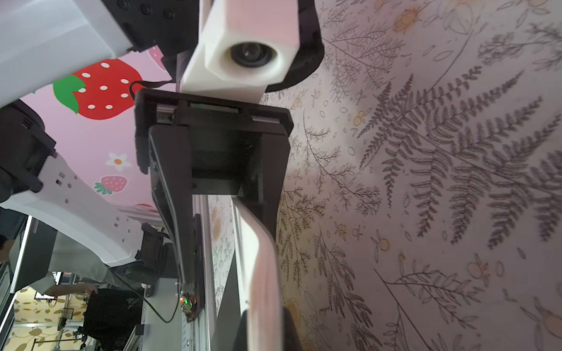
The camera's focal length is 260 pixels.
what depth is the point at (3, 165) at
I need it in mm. 235 millimeters
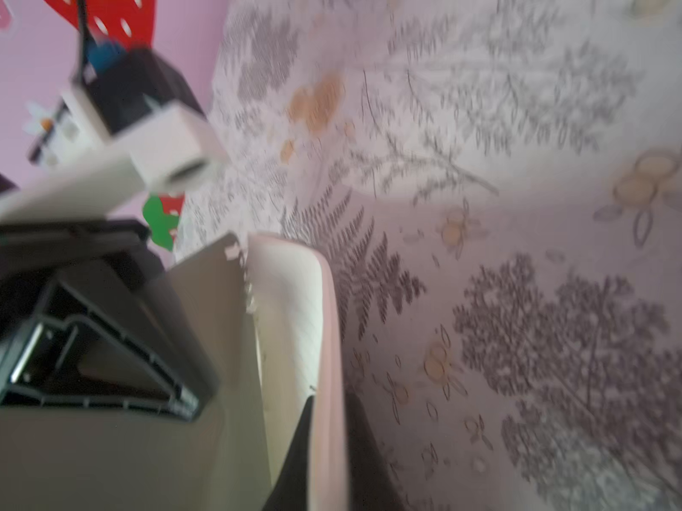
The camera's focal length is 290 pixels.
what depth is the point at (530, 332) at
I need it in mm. 108 millimeters
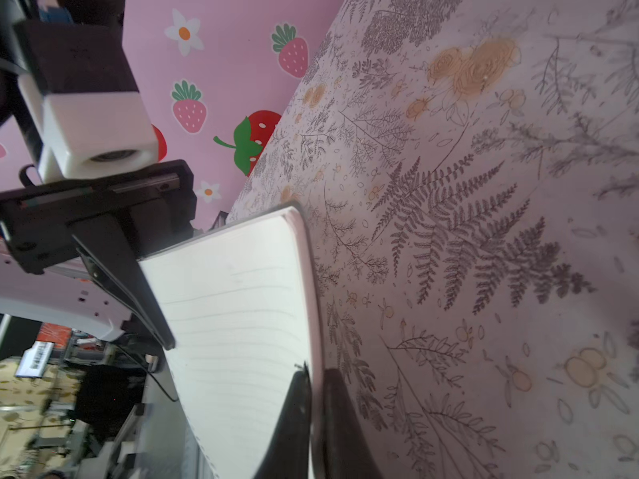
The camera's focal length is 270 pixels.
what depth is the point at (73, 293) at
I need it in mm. 356 millimeters
